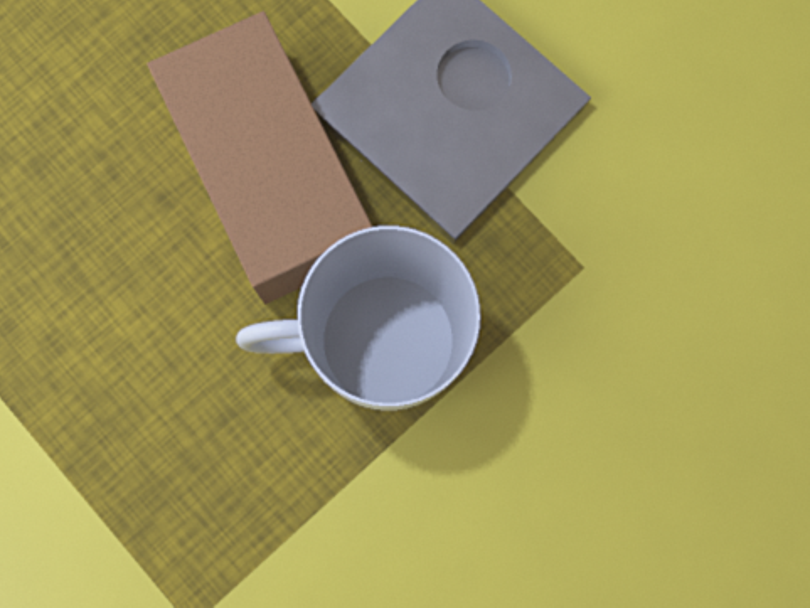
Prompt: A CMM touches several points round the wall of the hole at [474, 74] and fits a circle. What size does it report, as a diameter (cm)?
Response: 4.9 cm

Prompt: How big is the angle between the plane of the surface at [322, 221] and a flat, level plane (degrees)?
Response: 0 deg

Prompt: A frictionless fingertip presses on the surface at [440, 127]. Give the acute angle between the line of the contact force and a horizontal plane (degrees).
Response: 90 deg

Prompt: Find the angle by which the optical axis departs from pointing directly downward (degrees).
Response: 10 deg

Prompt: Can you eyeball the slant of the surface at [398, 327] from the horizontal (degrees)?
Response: 0 deg

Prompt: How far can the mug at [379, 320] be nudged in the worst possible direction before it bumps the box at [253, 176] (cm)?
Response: 0.8 cm

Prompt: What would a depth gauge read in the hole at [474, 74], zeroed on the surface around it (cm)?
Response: 1.1 cm

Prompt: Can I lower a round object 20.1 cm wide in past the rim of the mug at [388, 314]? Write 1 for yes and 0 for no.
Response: 0

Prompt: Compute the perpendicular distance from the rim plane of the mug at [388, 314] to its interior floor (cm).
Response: 10.3 cm

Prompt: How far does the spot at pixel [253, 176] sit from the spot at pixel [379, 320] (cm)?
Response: 12.2 cm

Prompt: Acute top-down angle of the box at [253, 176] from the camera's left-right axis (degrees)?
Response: 64 deg

